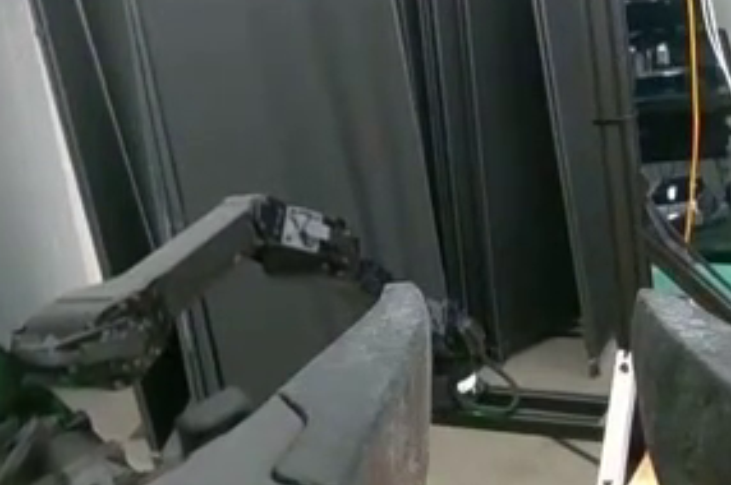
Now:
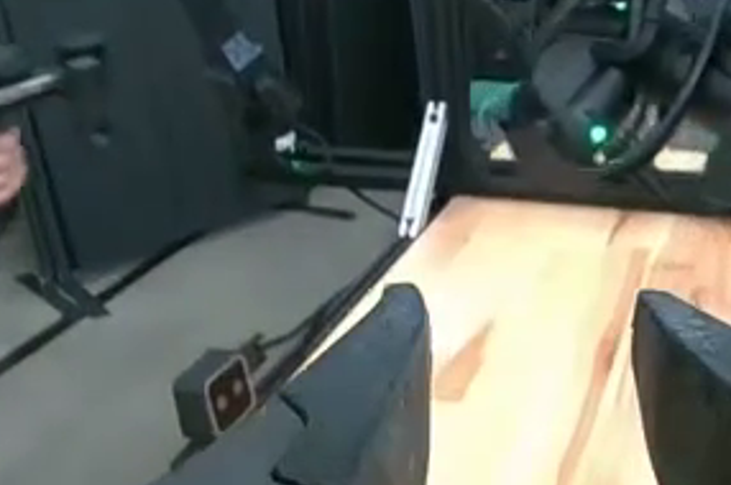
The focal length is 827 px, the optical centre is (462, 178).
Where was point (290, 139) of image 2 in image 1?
[471, 380]
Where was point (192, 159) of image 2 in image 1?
hidden
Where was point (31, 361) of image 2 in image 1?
out of view
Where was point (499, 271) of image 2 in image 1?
out of view
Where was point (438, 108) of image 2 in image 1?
[629, 358]
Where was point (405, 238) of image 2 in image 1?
out of view
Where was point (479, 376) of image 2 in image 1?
out of view
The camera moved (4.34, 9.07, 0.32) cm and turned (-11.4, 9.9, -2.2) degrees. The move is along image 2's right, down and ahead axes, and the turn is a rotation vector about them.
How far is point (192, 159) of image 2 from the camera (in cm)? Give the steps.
Same point in image 1: hidden, so can't triangulate
Estimated depth ≈ 282.1 cm
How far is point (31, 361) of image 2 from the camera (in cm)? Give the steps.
Same point in image 1: out of view, so can't triangulate
Estimated depth ≈ 224.3 cm
